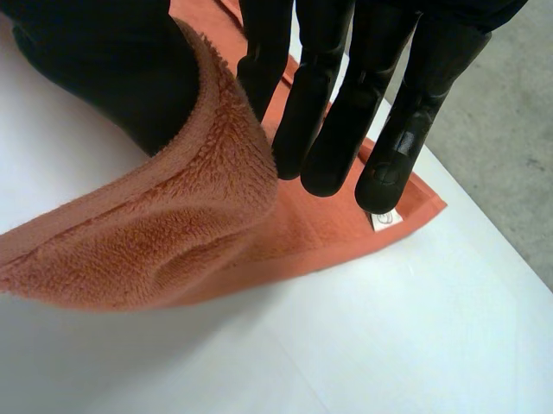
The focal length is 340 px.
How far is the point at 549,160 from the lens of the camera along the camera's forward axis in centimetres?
53.1

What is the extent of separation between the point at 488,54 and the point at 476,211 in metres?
0.255

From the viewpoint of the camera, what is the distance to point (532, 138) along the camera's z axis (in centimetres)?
53.4

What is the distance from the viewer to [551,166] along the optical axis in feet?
1.745

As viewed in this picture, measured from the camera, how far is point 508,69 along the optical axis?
526mm

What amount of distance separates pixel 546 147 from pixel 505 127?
0.065 meters

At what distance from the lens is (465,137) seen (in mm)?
587

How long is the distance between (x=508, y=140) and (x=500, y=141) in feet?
0.036

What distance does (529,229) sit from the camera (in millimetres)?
574

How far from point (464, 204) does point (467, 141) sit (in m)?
0.113

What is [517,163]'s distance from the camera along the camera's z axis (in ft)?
1.824

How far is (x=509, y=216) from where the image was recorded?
0.585 metres

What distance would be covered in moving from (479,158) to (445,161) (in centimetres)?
5.5

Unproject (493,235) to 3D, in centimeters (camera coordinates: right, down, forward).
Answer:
(36.7, 5.2, 56.2)

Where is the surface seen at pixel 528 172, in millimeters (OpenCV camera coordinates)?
(417, -53, 551)

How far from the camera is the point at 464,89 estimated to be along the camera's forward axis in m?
0.566

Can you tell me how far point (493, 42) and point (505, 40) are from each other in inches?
0.61

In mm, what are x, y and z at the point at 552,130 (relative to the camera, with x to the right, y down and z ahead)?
(429, -113, 519)
